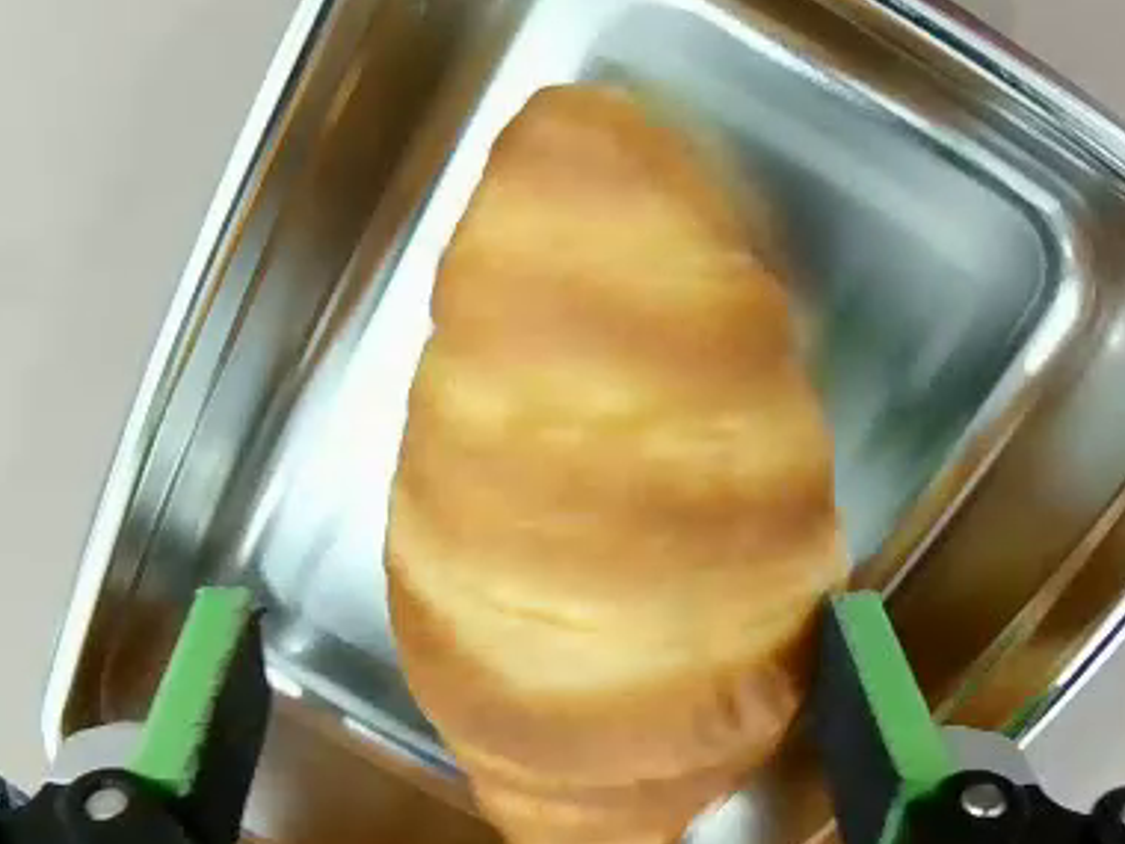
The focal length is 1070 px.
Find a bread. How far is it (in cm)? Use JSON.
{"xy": [614, 534], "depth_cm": 13.5}
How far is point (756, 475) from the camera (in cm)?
13.9
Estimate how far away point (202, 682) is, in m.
0.113
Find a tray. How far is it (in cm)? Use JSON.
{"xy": [1040, 327], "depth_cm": 16.3}
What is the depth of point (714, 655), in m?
0.135
